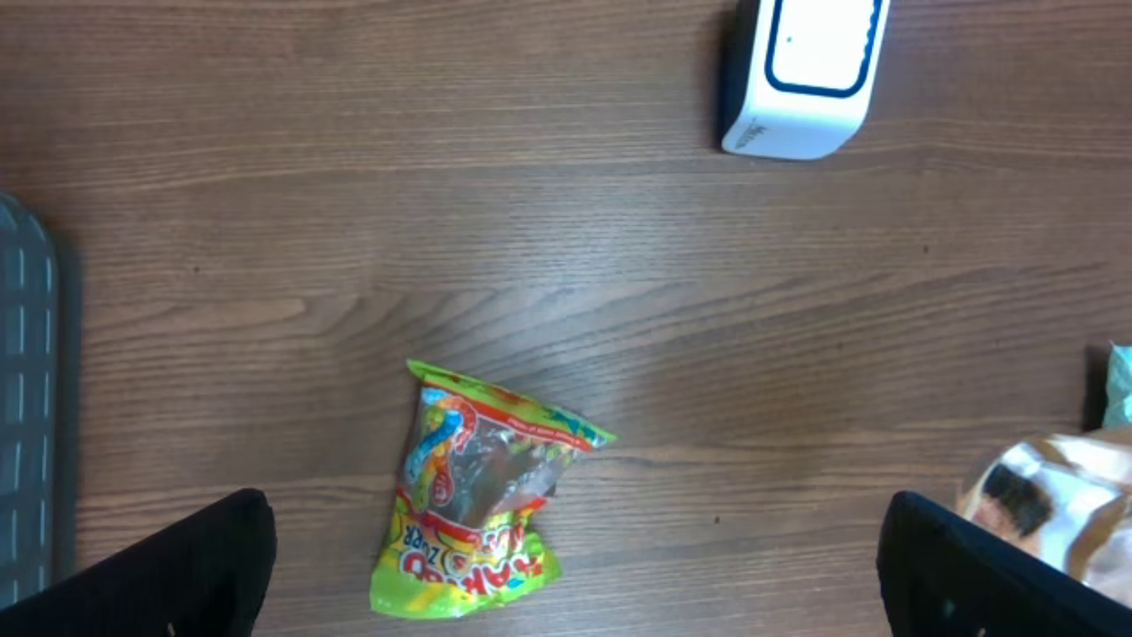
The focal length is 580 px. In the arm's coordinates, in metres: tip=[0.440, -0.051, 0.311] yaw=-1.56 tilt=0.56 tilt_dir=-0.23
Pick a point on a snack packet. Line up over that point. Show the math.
Snack packet: at (497, 443)
Going straight down, the gripper lands at: (502, 406)
Error right in the image: about -0.002 m
Error up in the image: about -0.023 m
Image right, in the arm's axes = (cos(yaw), sin(yaw)) = (cos(-1.56), sin(-1.56)) = (0.011, -1.000)
Image up, in the arm's axes = (-sin(yaw), cos(yaw)) = (1.000, 0.011)
Move = error right * image right + error up * image up = -0.002 * (0.011, -1.000) + (-0.023) * (1.000, 0.011) = (-0.023, 0.002) m
New position = tip + move = (0.440, -0.051) + (-0.023, 0.002) = (0.417, -0.049) m
Distance to move = sqrt((-0.023)^2 + 0.002^2) = 0.023 m
Lined up already (within 0.02 m)? 0.023 >= 0.02, so no
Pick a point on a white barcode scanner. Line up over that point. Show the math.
White barcode scanner: at (803, 53)
Going straight down, the gripper lands at: (502, 406)
Error right in the image: about 0.191 m
Error up in the image: about 0.235 m
Image right, in the arm's axes = (cos(yaw), sin(yaw)) = (cos(-1.56), sin(-1.56)) = (0.011, -1.000)
Image up, in the arm's axes = (-sin(yaw), cos(yaw)) = (1.000, 0.011)
Move = error right * image right + error up * image up = 0.191 * (0.011, -1.000) + 0.235 * (1.000, 0.011) = (0.237, -0.188) m
New position = tip + move = (0.440, -0.051) + (0.237, -0.188) = (0.677, -0.239) m
Distance to move = sqrt(0.237^2 + (-0.188)^2) = 0.303 m
Lined up already (within 0.02 m)? 0.303 >= 0.02, so no
